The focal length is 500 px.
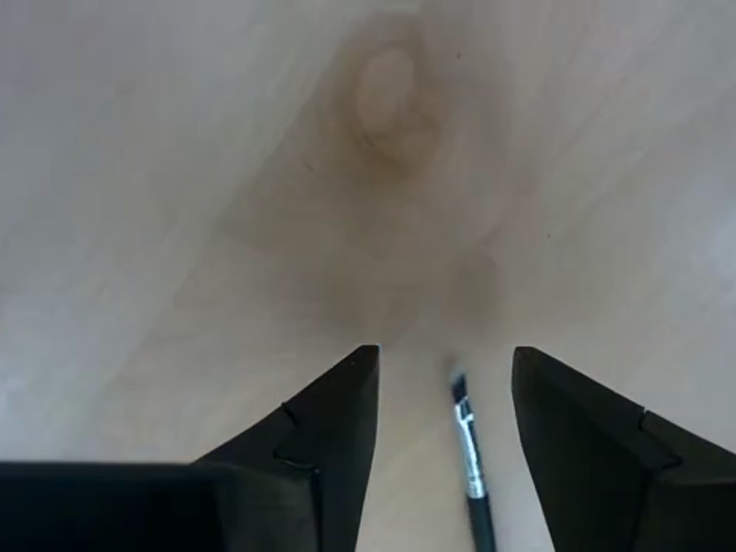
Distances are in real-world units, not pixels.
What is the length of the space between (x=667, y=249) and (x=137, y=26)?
4.56 inches

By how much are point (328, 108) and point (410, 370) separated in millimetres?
61

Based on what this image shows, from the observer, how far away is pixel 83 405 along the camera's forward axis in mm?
117

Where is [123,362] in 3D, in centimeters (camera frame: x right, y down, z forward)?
(-5.4, 1.9, 11.3)

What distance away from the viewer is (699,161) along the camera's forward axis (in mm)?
101

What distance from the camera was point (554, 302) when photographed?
0.369ft

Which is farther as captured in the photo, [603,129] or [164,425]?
[164,425]

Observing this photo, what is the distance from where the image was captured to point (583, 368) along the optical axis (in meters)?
0.120

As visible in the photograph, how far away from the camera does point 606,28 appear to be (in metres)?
0.090

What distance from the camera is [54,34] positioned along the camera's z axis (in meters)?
0.088

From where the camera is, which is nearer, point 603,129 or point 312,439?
point 312,439

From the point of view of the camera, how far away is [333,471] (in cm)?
6.5

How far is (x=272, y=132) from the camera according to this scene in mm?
95

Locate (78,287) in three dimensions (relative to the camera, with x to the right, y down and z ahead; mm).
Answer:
(-60, 2, 106)

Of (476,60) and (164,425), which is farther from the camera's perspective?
(164,425)

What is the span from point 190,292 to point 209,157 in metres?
0.029

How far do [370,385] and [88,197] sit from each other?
2.57 inches

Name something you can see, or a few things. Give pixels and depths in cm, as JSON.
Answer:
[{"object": "thin paintbrush", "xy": [469, 451], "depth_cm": 12.6}]
